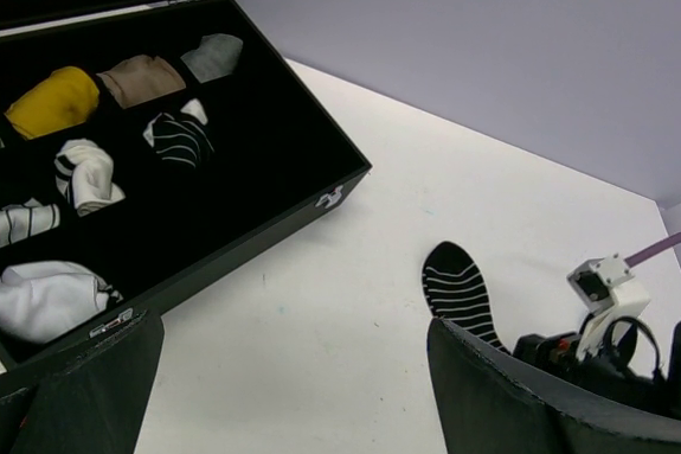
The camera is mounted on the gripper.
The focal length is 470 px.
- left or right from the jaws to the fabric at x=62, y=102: Left.
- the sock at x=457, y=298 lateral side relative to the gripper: Right.
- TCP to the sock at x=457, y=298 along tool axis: 239 mm.
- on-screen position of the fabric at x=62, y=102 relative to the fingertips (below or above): Above.
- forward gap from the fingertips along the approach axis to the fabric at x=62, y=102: 274 mm.
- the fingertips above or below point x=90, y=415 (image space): Above.
